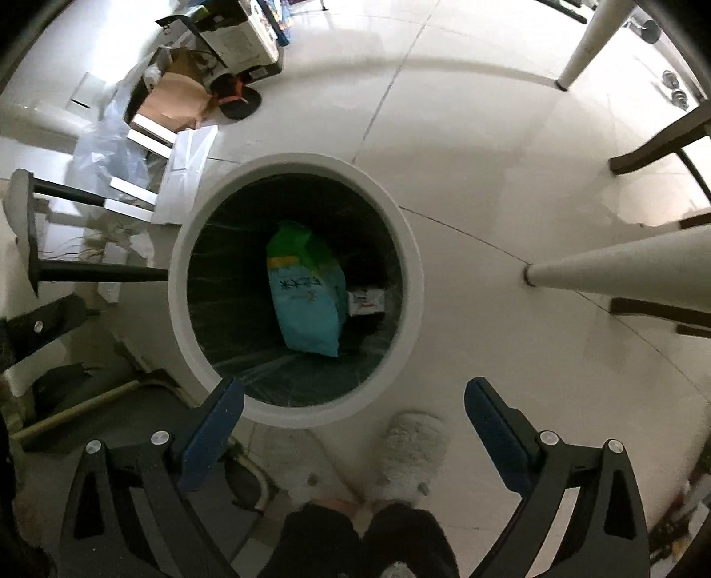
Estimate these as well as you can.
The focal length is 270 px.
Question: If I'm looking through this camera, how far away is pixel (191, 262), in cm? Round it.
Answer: 25 cm

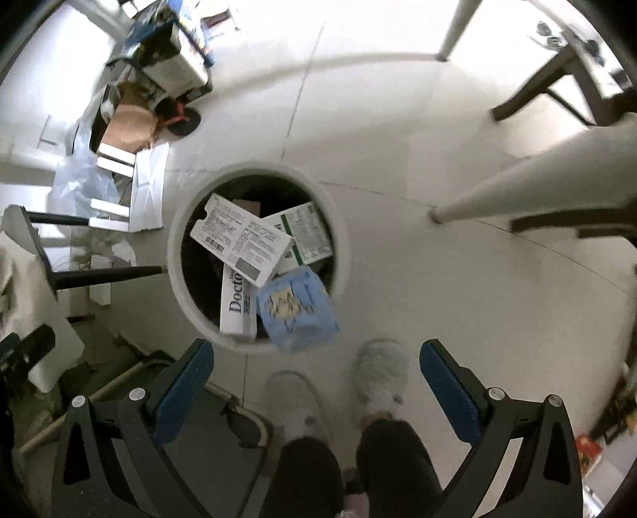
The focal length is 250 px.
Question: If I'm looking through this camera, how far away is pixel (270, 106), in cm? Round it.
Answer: 54 cm

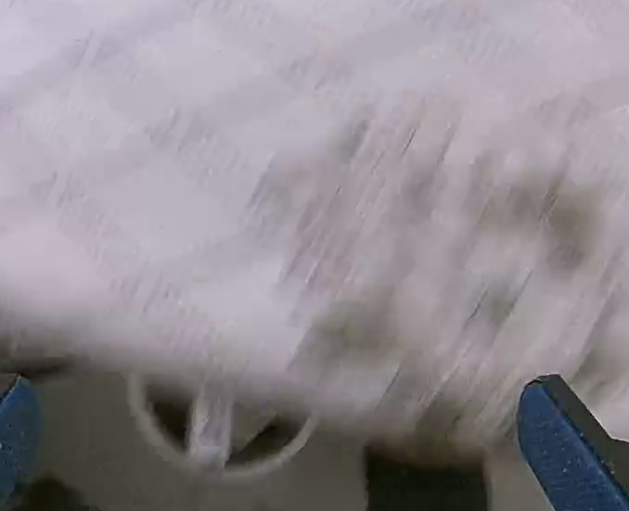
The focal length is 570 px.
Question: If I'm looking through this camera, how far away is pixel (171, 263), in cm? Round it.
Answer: 26 cm

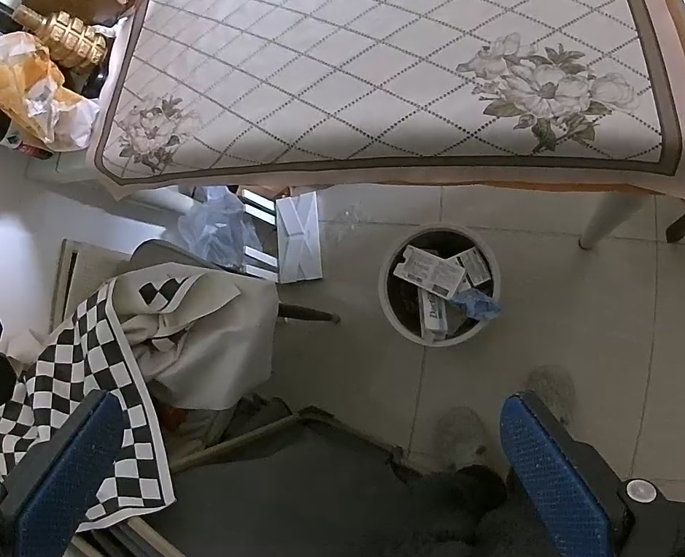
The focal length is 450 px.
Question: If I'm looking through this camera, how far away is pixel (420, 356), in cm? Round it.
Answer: 114 cm

